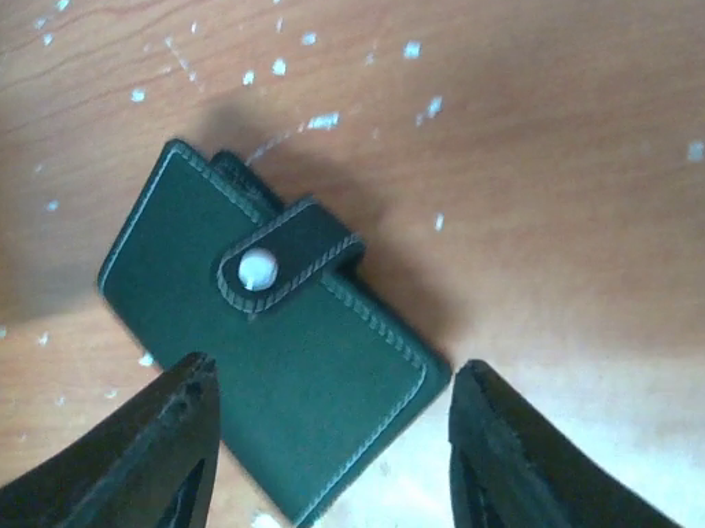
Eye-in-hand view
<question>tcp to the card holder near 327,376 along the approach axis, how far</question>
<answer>Roughly 3.8 cm ahead of the tips.</answer>
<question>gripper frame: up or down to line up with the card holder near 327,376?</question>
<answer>Go down.</answer>
